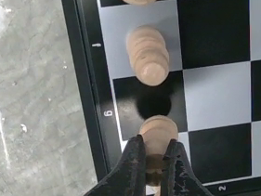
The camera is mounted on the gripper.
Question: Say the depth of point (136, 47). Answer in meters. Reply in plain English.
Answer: Point (136, 47) is at a depth of 0.151 m.

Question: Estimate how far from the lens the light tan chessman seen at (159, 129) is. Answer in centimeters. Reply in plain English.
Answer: The estimated depth of the light tan chessman seen at (159, 129) from the camera is 15.1 cm.

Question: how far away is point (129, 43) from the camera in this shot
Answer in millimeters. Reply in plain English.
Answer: The z-distance from the camera to point (129, 43) is 170 mm.

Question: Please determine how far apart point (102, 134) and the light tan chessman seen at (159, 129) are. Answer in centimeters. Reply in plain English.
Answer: The distance of point (102, 134) from the light tan chessman seen at (159, 129) is about 4.7 cm.

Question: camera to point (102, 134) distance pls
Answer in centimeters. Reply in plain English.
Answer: In this image, the depth of point (102, 134) is roughly 19.1 cm.

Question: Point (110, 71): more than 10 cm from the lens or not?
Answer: Yes

